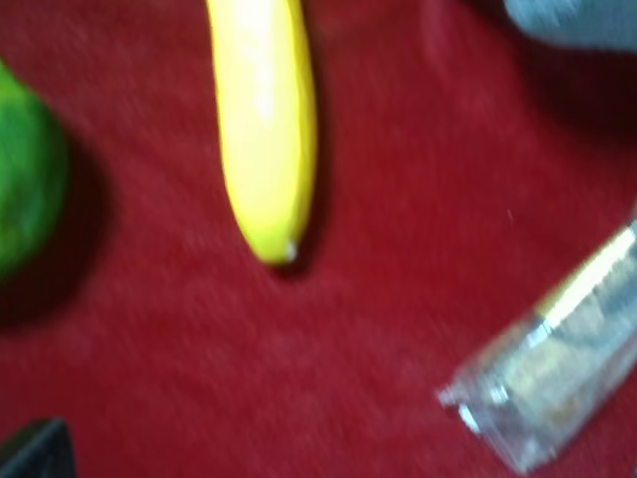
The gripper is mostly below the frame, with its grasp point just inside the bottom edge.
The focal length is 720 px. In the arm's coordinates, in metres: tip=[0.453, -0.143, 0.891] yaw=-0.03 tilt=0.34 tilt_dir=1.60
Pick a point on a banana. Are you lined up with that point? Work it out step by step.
Banana: at (260, 57)
Going straight down, the gripper lands at: (344, 333)
Error right in the picture ≈ -0.028 m
Error up in the picture ≈ 0.100 m
Picture right, in the arm's axes = (cos(yaw), sin(yaw)) = (cos(-0.03), sin(-0.03)) = (1.000, -0.030)
Picture up, in the arm's axes = (-sin(yaw), cos(yaw)) = (0.030, 1.000)
Move = error right · picture right + error up · picture up = -0.028 · (1.000, -0.030) + 0.100 · (0.030, 1.000) = (-0.025, 0.101) m
Goal = tip + move = (0.453, -0.143) + (-0.025, 0.101) = (0.428, -0.042) m
Length of the move = √((-0.025)² + 0.101²) = 0.104 m
Lined up (within 0.02 m)? 0.104 ≥ 0.02, so no
